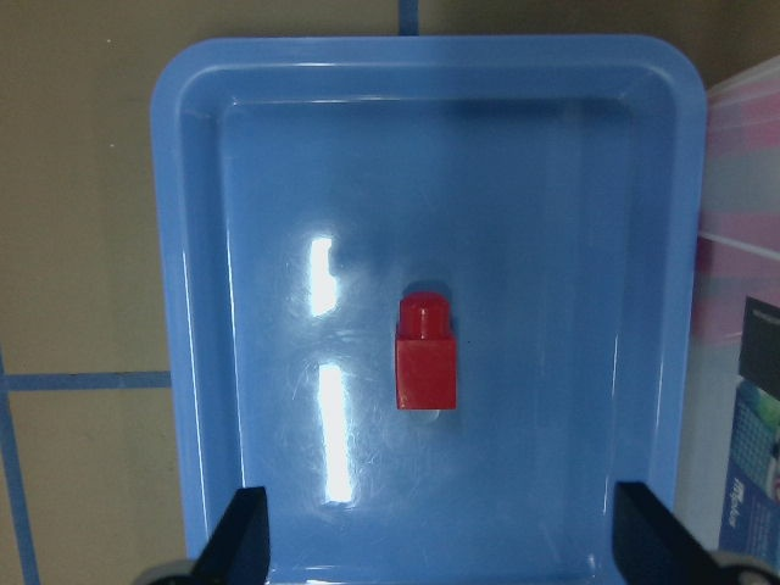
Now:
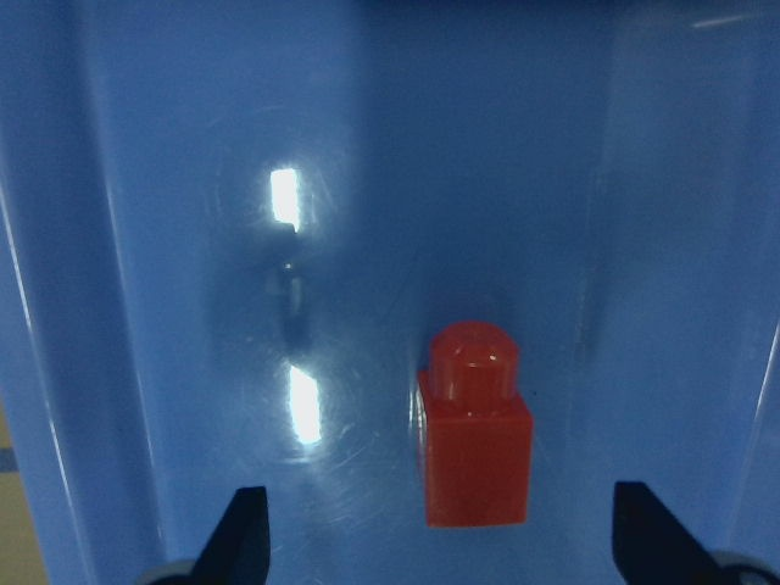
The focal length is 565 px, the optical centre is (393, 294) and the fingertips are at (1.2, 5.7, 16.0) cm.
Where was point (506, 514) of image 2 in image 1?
[443, 402]
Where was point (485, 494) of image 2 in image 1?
[431, 388]
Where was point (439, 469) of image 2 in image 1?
[403, 371]
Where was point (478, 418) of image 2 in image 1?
[424, 341]
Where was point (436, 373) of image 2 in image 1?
[402, 319]
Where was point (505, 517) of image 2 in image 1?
[443, 404]
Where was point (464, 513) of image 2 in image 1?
[419, 400]
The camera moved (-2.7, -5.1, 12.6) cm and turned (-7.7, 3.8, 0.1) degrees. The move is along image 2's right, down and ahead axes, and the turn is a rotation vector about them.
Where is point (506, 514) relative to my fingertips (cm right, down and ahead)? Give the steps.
Match in image 1: (443, 402)
Lens distortion: small
Corrected for the turn = (443, 402) rotated by (7.7, -3.8, -0.1) degrees = (405, 324)
Shift in y = 324 - 514 = -190 px
Pixels from centre = 324 - 294 = 30 px
Depth = (focal length * move down - pixels from centre * move ahead) / shift = (565 * (-5.1) - 30 * 12.6) / (-190) = (-2881.5 - 378) / (-190) = -3259.5 / (-190) = 17.2 cm
Right of the camera = (x - centre x) * depth / focal length = (506 - 393) * 17.2 / 565 = 3.4 cm
Down from the camera = (y - centre y) * depth / focal length = (514 - 294) * 17.2 / 565 = 6.7 cm
Offset = (right, down, depth) - fingertips = (3.4, 6.7, 17.2) - (1.2, 5.7, 16.0) = (2.2, 1.0, 1.2) cm
Would the fingertips close on that exact spot? maybe
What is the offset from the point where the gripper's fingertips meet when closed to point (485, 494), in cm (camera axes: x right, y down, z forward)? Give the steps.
Match in image 1: (431, 388)
Lens distortion: small
Corrected for the turn = (431, 388) rotated by (7.7, -3.8, -0.1) degrees = (393, 311)
Shift in y = 311 - 494 = -183 px
Pixels from centre = 311 - 294 = 17 px
Depth = (focal length * move down - pixels from centre * move ahead) / shift = (565 * (-5.1) - 17 * 12.6) / (-183) = (-2881.5 - 214.2) / (-183) = -3095.7 / (-183) = 16.9 cm
Right of the camera = (x - centre x) * depth / focal length = (485 - 393) * 16.9 / 565 = 2.8 cm
Down from the camera = (y - centre y) * depth / focal length = (494 - 294) * 16.9 / 565 = 6.0 cm
Offset = (right, down, depth) - fingertips = (2.8, 6.0, 16.9) - (1.2, 5.7, 16.0) = (1.6, 0.3, 0.9) cm
Would the fingertips close on that exact spot? maybe
